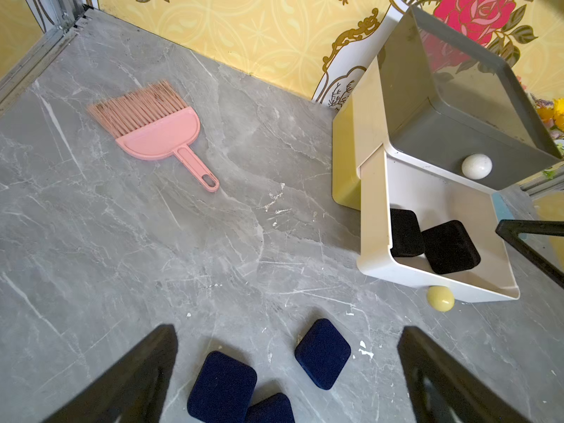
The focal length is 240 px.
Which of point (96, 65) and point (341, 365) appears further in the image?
point (96, 65)

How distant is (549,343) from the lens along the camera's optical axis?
464mm

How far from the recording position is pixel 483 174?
285 mm

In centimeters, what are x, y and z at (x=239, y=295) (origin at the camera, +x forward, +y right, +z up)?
(30.7, -5.5, -10.1)

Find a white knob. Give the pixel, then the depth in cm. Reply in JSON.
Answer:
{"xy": [477, 166], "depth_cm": 28.4}

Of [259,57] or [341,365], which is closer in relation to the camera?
[341,365]

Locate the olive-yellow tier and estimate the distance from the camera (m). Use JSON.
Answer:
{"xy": [344, 158], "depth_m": 0.410}

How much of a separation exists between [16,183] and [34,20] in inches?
11.64

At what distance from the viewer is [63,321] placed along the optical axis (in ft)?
0.80

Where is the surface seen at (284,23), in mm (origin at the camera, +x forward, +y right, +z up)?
(419, 6, 319)

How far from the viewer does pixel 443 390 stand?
7.3 cm

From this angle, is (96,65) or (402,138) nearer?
(402,138)

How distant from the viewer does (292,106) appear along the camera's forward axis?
0.49 m

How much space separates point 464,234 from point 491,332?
25.2 centimetres

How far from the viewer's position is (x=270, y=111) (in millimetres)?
460

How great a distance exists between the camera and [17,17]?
35.2cm

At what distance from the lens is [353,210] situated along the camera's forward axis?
1.410 ft

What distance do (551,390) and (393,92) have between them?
1.835 feet

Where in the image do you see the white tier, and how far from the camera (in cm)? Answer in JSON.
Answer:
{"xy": [376, 227], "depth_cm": 28.5}

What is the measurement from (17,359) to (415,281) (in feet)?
1.38
